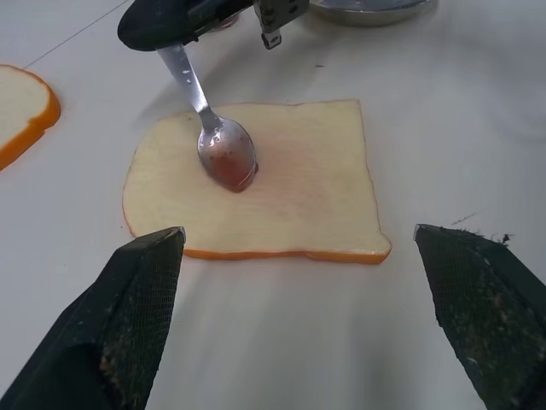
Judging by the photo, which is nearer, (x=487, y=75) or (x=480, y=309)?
(x=480, y=309)

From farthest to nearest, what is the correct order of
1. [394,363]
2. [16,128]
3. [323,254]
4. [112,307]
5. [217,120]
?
[16,128]
[217,120]
[323,254]
[394,363]
[112,307]

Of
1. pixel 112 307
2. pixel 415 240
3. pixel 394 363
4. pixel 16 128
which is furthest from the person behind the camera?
pixel 16 128

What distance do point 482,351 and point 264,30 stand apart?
186mm

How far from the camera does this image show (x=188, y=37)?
170mm

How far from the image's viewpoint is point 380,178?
0.610 ft

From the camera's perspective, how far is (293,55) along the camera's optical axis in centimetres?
25.8

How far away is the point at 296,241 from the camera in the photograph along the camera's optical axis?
156 mm

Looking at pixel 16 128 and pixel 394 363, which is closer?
pixel 394 363

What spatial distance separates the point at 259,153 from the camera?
188 mm

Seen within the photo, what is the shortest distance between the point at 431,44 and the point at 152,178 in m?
0.230

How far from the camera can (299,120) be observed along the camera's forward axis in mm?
201

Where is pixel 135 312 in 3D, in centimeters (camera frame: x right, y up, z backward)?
(-2.8, -2.1, -6.7)

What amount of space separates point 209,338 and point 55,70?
0.257 meters

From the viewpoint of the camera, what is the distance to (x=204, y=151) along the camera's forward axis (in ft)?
0.577

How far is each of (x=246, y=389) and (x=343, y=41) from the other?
0.253 meters

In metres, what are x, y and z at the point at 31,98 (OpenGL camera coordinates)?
(-0.165, 0.075, -0.227)

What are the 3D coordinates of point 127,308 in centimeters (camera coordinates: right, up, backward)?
(-2.8, -2.0, -6.4)

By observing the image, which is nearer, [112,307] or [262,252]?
[112,307]

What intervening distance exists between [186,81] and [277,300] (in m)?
0.121

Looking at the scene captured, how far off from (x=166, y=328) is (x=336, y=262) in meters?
0.092

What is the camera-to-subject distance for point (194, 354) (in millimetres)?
137

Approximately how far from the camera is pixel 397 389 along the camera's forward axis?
4.90 inches
